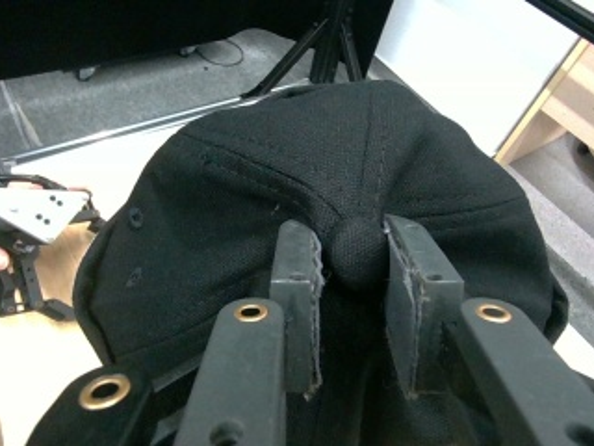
The depth of the top button at column 355, row 253 is 9.5 cm.
The distance between the lens and the surface at column 555, row 249 is 140.4 cm.
The depth of the surface at column 4, row 329 is 41.3 cm.
In this image, the depth of the surface at column 357, row 223 is roughly 9.8 cm.
The depth at the surface at column 193, row 341 is 11.8 cm.
From the viewpoint of this photo, the surface at column 221, row 398 is 5.3 cm away.
When the surface at column 143, row 138 and the surface at column 307, row 32 are compared by camera distance, the farther is the surface at column 307, row 32.
From the top button at column 355, row 253 to the surface at column 193, row 341 it is 5.7 cm.
